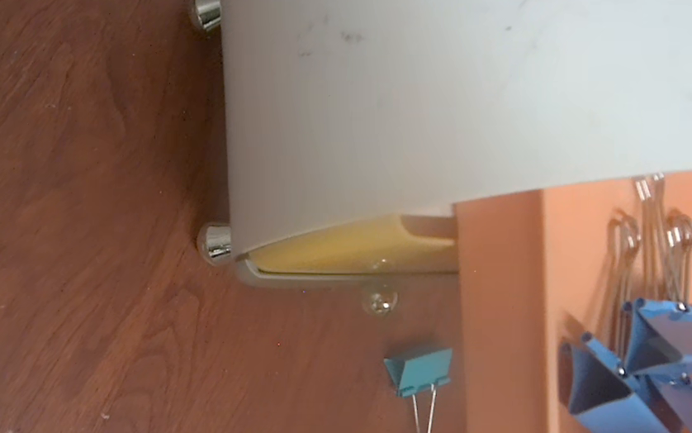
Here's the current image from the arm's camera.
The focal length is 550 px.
Tell me how far into the scene the spot at (366,406) sits, measured from the camera. Reply in plain English. -> It's 380 millimeters away.
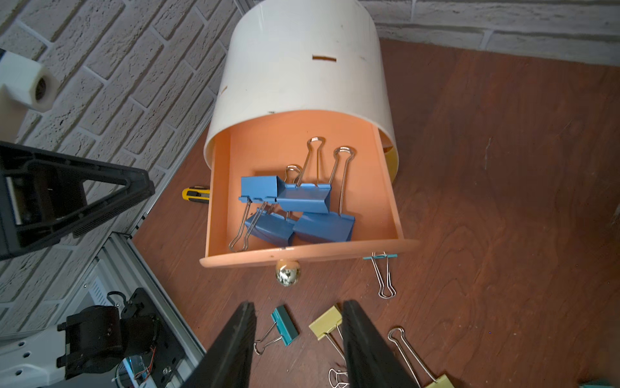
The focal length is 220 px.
Tell me how far into the scene the spot at (417,21) sits, measured from the camera. Reply in plain English. -> It's 434 millimeters away.
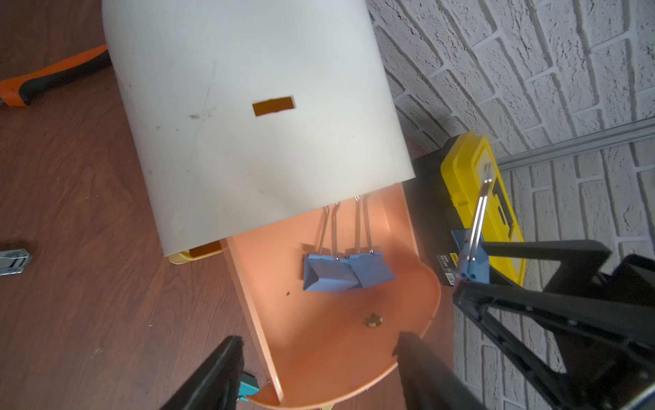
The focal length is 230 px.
Tell me how far into the scene the spot at (574,226) sits, measured from the camera. Reply in plain English. -> It's 581 millimeters away.
